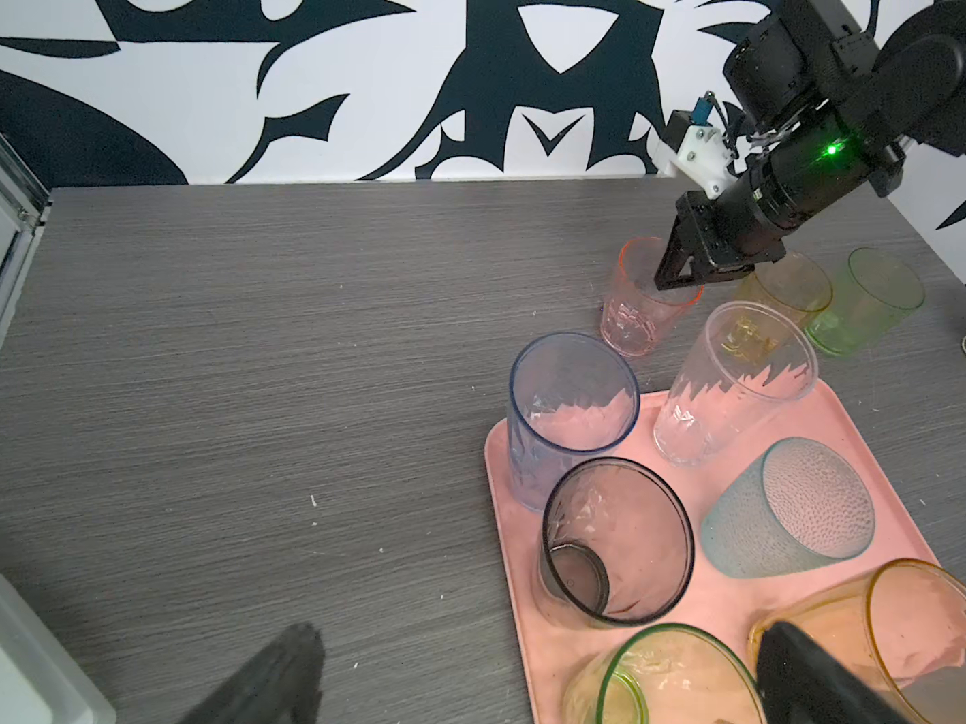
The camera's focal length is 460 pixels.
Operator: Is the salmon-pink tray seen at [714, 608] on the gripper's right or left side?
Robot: Right, that's it.
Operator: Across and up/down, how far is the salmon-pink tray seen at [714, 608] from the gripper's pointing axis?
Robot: Move 0.148 m to the right and 0.224 m down.
